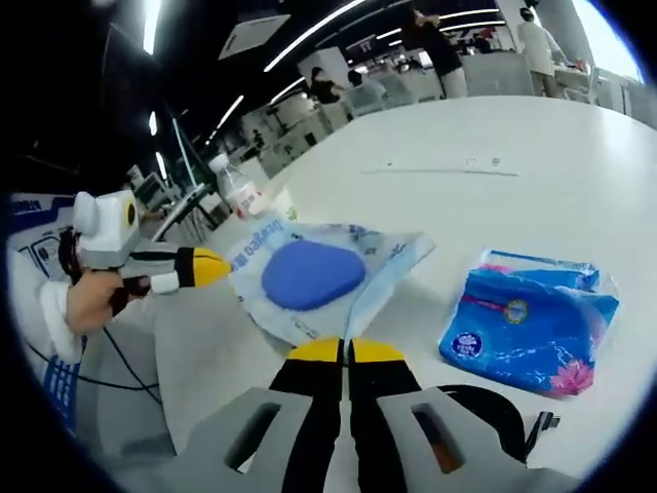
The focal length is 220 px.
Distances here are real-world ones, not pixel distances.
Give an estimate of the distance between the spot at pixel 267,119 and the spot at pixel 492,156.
5.064 m

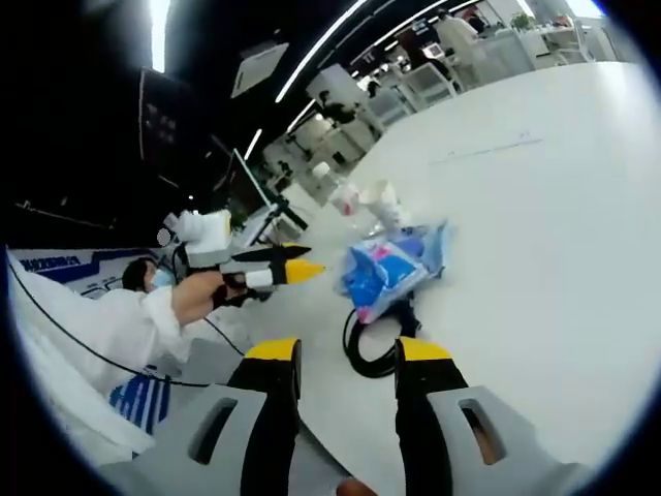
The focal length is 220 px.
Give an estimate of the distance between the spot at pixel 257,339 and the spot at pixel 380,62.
3.748 m

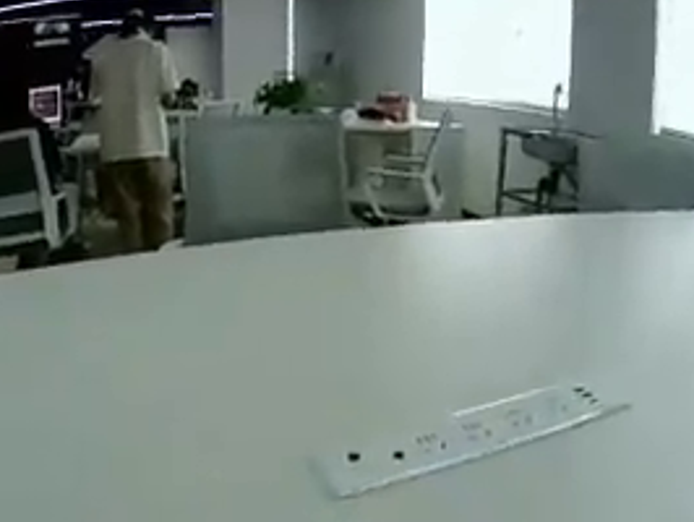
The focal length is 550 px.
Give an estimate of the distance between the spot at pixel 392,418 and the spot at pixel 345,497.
0.100 m

